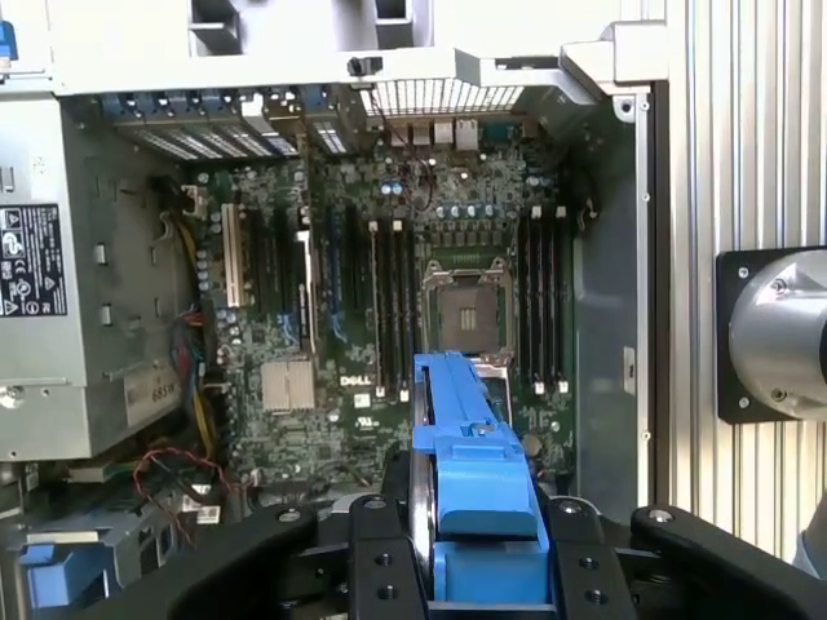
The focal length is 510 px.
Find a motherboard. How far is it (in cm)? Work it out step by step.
Position in the image: (345, 265)
Opposite edges: (213, 327), (570, 298)
Size in the image = sqrt((570 - 213)^2 + (327 - 298)^2) = 358 px
Physical size ≈ 31.0 cm
Depth = focal length * physical size / size in the image = 510 * 31.0 / 358 = 44.2 cm
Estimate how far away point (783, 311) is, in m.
0.418
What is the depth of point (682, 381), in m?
0.479
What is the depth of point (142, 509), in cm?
36.6
